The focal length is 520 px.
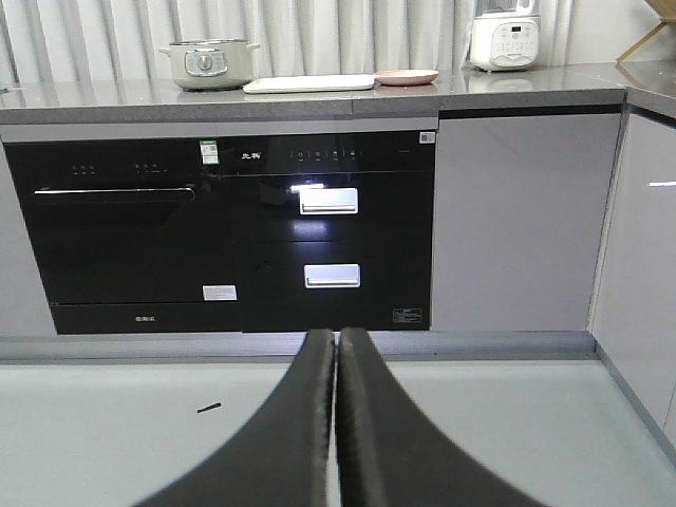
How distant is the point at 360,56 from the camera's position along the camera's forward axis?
1.905 m

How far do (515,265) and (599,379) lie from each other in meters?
0.399

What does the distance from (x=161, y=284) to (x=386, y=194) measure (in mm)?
729

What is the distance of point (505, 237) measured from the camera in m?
1.488

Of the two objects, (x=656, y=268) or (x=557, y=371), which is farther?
(x=557, y=371)

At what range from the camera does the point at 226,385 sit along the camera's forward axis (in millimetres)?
1586

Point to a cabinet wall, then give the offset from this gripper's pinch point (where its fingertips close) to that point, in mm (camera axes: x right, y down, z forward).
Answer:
(646, 265), offset (727, 37, 1127)

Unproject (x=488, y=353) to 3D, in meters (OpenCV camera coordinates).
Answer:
(0.471, 0.366, 1.655)

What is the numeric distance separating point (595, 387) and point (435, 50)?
121.6 cm

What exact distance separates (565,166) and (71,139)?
132.3 centimetres

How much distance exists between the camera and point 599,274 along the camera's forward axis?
1515 millimetres

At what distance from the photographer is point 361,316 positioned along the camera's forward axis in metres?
1.616

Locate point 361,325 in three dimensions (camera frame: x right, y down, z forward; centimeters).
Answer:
(7.2, 27.6, 163.0)

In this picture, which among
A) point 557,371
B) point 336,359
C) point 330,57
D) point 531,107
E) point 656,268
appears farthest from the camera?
point 330,57

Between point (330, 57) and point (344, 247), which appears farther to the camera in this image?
point (330, 57)

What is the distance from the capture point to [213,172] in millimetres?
1442

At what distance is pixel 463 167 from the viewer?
141.0 centimetres

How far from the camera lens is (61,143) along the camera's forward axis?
142.0 centimetres

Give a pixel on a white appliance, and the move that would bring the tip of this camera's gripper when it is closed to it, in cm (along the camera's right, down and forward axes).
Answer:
(506, 36), offset (52.7, -66.3, 153.7)
